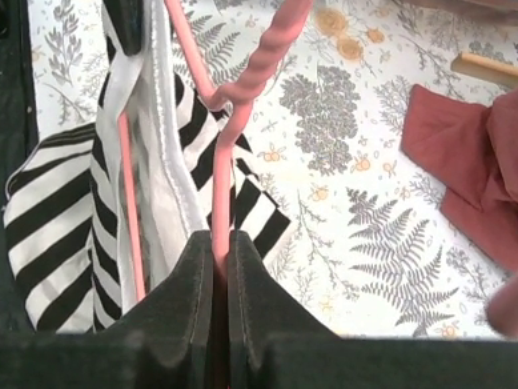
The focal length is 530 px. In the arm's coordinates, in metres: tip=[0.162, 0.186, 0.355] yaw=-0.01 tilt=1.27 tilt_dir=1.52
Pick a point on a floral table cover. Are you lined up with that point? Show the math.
Floral table cover: at (374, 260)
Going straight down, the gripper lands at: (178, 345)
Gap right in the image ≈ 0.189 m
Gap up in the image ≈ 0.082 m
Image right, in the arm's axes = (cos(yaw), sin(yaw)) = (cos(-0.01), sin(-0.01)) = (1.000, -0.010)
Image up, in the arm's axes = (-sin(yaw), cos(yaw)) = (0.010, 1.000)
Move = gap right × image right + gap up × image up = 0.189 × (1.000, -0.010) + 0.082 × (0.010, 1.000) = (0.190, 0.080) m
New position = tip + move = (0.162, 0.186) + (0.190, 0.080) = (0.352, 0.266) m
Length of the move = √(0.190² + 0.080²) = 0.206 m
Lined up (within 0.02 m)? 0.206 ≥ 0.02, so no
